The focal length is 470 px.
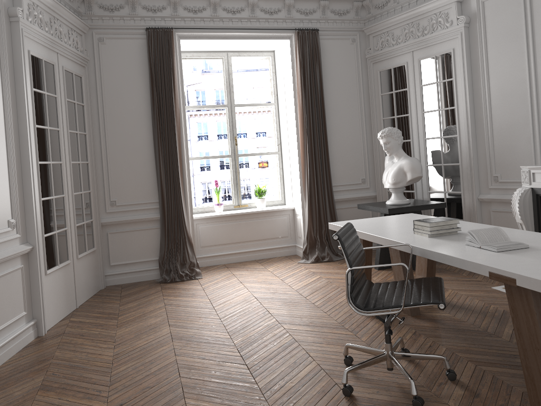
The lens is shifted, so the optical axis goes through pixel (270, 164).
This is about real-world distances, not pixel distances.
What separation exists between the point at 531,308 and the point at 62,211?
411 cm

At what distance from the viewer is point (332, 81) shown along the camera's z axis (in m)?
6.55

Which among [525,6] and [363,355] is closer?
[363,355]

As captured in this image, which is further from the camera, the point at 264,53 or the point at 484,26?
the point at 264,53

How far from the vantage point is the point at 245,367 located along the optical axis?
3132 millimetres

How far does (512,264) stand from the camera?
7.85 ft

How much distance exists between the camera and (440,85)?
18.4ft

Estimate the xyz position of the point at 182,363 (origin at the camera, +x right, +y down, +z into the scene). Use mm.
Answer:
(-617, 1386, 3256)

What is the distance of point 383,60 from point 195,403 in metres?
5.01

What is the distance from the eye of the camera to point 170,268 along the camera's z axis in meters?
5.74

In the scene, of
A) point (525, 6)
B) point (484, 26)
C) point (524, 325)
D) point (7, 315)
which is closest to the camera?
point (524, 325)

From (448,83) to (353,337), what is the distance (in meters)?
3.38

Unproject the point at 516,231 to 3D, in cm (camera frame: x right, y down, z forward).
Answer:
(172, 47, 326)

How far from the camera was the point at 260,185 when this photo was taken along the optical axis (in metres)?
9.84

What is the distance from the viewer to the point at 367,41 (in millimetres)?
6691

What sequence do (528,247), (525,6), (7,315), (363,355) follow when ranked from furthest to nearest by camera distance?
(525,6)
(7,315)
(363,355)
(528,247)

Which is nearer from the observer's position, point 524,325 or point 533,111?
point 524,325

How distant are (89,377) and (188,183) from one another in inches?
121

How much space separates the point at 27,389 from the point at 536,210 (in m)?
4.38

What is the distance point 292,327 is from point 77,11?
430 centimetres

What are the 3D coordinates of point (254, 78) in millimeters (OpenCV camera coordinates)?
(-339, -1820, 9827)

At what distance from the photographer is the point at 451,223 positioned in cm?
333

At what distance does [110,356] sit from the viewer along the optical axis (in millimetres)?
3482
